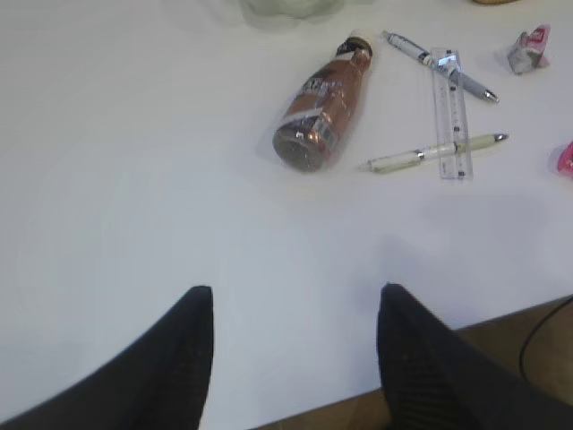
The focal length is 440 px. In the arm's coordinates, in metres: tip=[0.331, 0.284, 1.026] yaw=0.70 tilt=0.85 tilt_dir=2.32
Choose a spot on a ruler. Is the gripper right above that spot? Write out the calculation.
Ruler: pixel (454, 152)
Where the gripper would land: (307, 391)
Offset right in the image ≈ 0.146 m
Offset up in the image ≈ 0.213 m
Image right, in the arm's axes = (cos(yaw), sin(yaw)) = (cos(0.70), sin(0.70)) = (0.765, 0.644)
Image up, in the arm's axes = (-sin(yaw), cos(yaw)) = (-0.644, 0.765)
Move = offset right · image right + offset up · image up = 0.146 · (0.765, 0.644) + 0.213 · (-0.644, 0.765) = (-0.025, 0.257) m
New position = tip + move = (0.331, 0.284) + (-0.025, 0.257) = (0.306, 0.541) m
Distance to move = √((-0.025)² + 0.257²) = 0.258 m
Lined up (within 0.02 m)? 0.258 ≥ 0.02, so no
